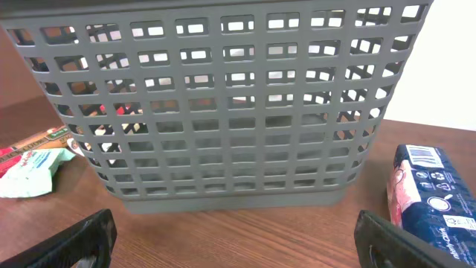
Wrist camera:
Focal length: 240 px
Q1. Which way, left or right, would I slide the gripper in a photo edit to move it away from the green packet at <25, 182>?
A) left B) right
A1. B)

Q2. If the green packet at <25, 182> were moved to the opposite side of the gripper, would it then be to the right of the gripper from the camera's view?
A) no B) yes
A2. B)

